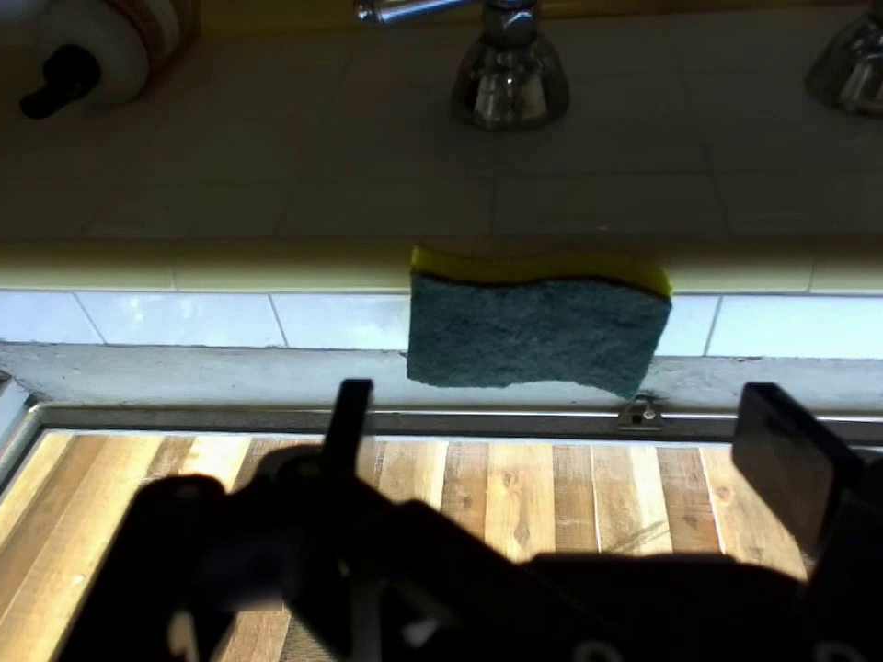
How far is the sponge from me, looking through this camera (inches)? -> It's about 12.4 inches away.
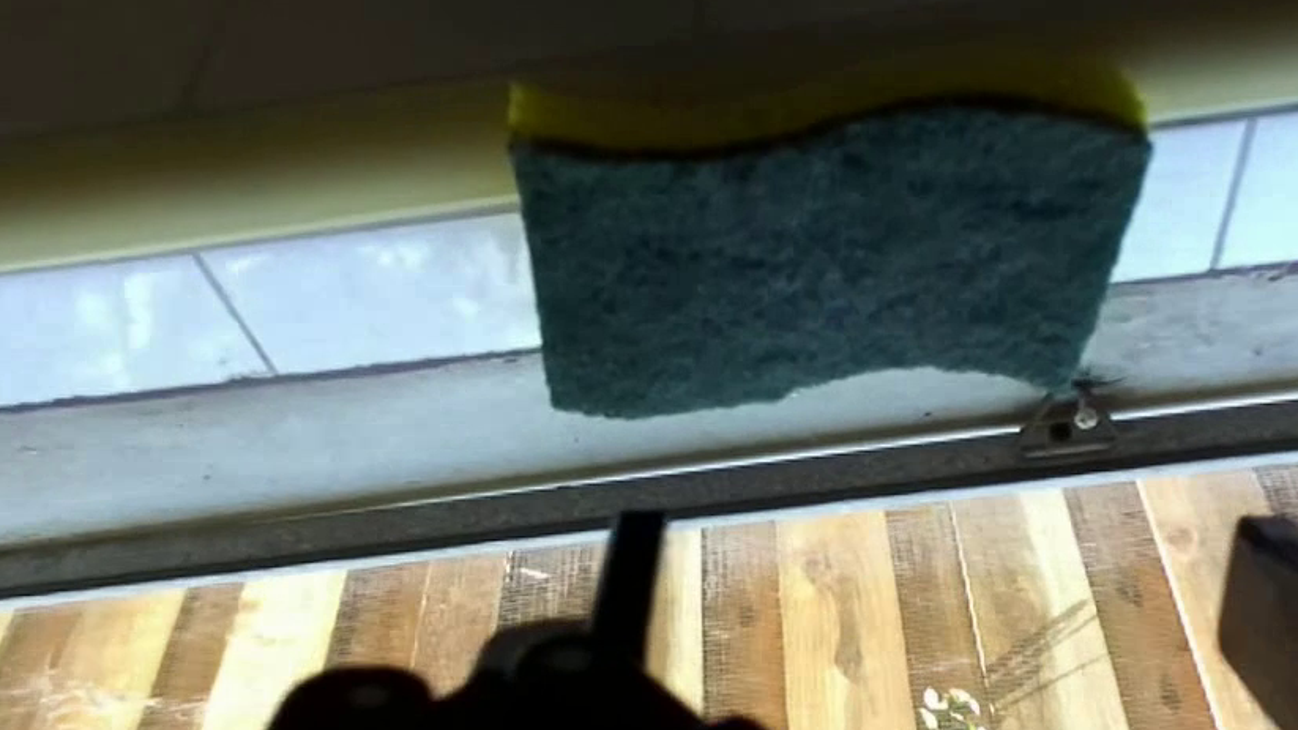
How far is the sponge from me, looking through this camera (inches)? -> It's about 9.0 inches away.
